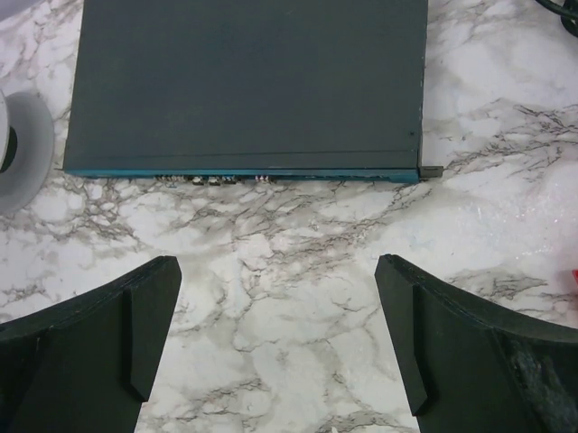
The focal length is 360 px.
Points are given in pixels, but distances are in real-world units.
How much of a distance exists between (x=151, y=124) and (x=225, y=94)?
0.337 ft

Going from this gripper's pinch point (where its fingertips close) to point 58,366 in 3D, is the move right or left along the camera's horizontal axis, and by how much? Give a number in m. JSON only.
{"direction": "left", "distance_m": 0.042}

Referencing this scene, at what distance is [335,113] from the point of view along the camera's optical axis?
32.9 cm

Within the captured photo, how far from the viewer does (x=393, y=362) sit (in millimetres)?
331

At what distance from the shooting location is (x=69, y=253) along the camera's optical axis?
0.51 metres

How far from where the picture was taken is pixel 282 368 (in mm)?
372

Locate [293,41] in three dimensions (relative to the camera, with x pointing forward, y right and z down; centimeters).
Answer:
(35.2, 0.2, -17.7)

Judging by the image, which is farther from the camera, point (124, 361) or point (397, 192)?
point (397, 192)

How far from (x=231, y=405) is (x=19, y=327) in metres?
0.36

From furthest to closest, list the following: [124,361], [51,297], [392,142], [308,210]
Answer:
1. [51,297]
2. [308,210]
3. [392,142]
4. [124,361]

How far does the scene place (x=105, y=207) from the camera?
489 mm

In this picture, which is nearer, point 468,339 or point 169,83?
point 468,339

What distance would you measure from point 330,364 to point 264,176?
0.659 feet

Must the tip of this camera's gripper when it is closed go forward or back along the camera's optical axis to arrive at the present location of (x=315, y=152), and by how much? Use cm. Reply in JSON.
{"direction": "forward", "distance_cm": 18.5}

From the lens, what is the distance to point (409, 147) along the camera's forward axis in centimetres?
30.1

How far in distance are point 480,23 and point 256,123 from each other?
232 millimetres

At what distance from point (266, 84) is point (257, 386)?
31.9 centimetres

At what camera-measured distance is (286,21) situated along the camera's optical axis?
0.36 metres

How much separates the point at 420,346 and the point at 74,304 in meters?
0.10

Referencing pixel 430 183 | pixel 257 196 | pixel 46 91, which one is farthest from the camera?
pixel 46 91

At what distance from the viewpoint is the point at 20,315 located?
1.761 feet

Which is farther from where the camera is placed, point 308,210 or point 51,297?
point 51,297

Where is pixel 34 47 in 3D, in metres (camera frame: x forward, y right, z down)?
(0.582, -0.426, -0.285)

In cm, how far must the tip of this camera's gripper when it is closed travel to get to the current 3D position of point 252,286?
25.3

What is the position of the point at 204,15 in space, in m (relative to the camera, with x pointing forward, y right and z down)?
(0.397, -0.098, -0.229)

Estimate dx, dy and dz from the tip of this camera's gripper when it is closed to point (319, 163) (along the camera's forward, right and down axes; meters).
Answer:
(0.181, 0.032, -0.071)

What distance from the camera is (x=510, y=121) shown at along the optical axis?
312mm
